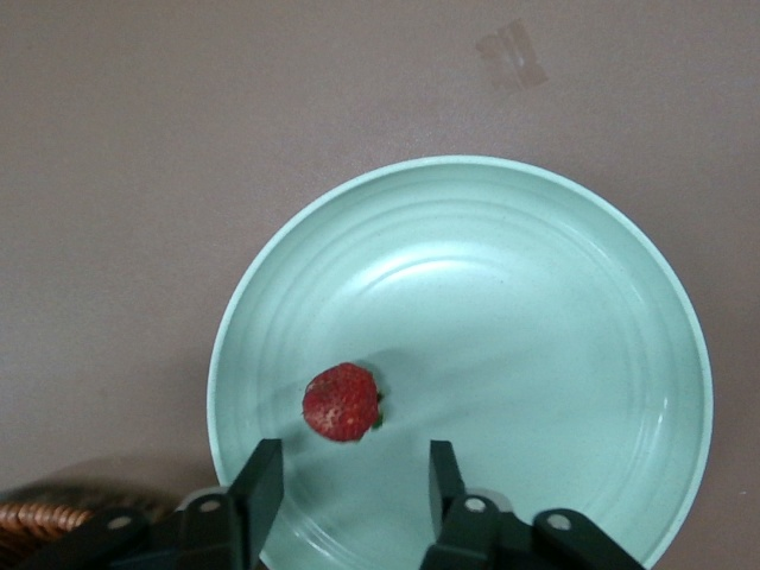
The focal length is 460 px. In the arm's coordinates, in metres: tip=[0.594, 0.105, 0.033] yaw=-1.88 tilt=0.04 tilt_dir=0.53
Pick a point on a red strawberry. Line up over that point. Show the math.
Red strawberry: at (341, 398)
Spot straight below the gripper: (358, 445)
Offset right in the image ≈ -0.006 m
Offset up in the image ≈ 0.020 m
Image right, in the arm's axes = (cos(yaw), sin(yaw)) = (cos(-1.88), sin(-1.88)) = (-0.304, -0.953)
Image up, in the arm's axes = (-sin(yaw), cos(yaw)) = (0.953, -0.304)
Move = offset right · image right + offset up · image up = -0.006 · (-0.304, -0.953) + 0.020 · (0.953, -0.304) = (0.021, 0.000) m
Target = tip + move = (0.594, 0.105) + (0.021, 0.000) = (0.615, 0.105) m
Distance to move = √(0.021² + 0.000²) = 0.021 m
Lined up to begin with (within 0.02 m)? 0.021 ≥ 0.02, so no
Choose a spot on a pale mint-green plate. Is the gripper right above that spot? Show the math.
Pale mint-green plate: at (524, 327)
Spot straight below the gripper: (358, 445)
Offset right in the image ≈ 0.070 m
Offset up in the image ≈ 0.042 m
Image right, in the arm's axes = (cos(yaw), sin(yaw)) = (cos(-1.88), sin(-1.88)) = (-0.304, -0.953)
Image up, in the arm's axes = (-sin(yaw), cos(yaw)) = (0.953, -0.304)
Move = offset right · image right + offset up · image up = 0.070 · (-0.304, -0.953) + 0.042 · (0.953, -0.304) = (0.019, -0.079) m
Target = tip + move = (0.594, 0.105) + (0.019, -0.079) = (0.613, 0.026) m
Distance to move = √(0.019² + (-0.079)²) = 0.081 m
Lined up (within 0.02 m)? 0.081 ≥ 0.02, so no
